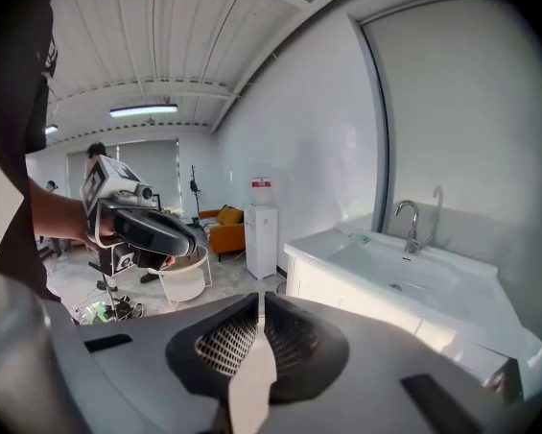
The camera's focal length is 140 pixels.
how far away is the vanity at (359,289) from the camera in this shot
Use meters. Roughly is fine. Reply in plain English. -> It's roughly 0.4 m from the lens.
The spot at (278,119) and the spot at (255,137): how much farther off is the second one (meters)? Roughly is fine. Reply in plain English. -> 0.4 m, approximately.
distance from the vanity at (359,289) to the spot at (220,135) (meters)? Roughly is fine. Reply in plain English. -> They're about 4.0 m apart.
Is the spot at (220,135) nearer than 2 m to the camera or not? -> No
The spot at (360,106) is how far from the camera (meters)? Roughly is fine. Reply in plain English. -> Close to 0.7 m.
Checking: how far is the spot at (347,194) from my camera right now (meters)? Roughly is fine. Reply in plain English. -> 0.9 m or so.
